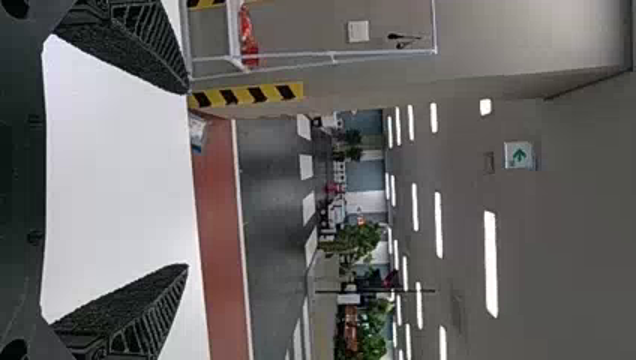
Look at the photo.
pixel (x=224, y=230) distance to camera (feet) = 9.4
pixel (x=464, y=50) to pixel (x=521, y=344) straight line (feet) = 10.1
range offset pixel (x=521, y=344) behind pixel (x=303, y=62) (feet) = 4.2
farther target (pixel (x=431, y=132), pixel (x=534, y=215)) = pixel (x=431, y=132)
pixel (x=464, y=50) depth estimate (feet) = 6.3
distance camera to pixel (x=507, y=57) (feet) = 6.2
